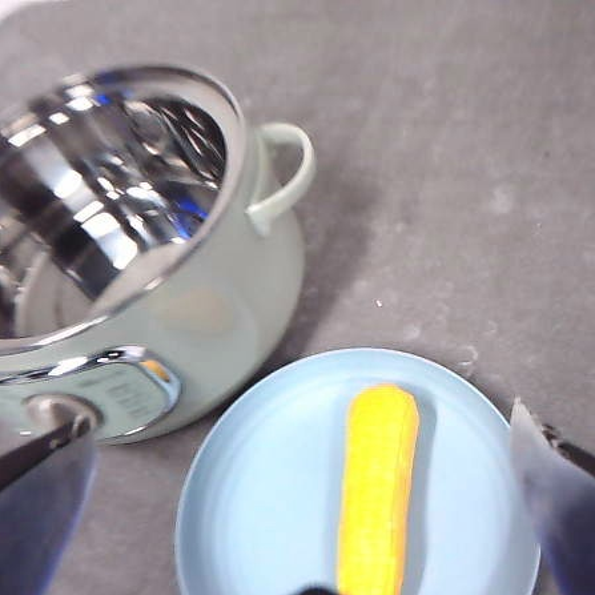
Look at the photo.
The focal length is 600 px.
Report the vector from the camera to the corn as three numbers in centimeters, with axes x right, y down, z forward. 3.7, 9.5, 31.5
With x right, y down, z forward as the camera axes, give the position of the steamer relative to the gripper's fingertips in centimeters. -5.7, -2.9, 20.0
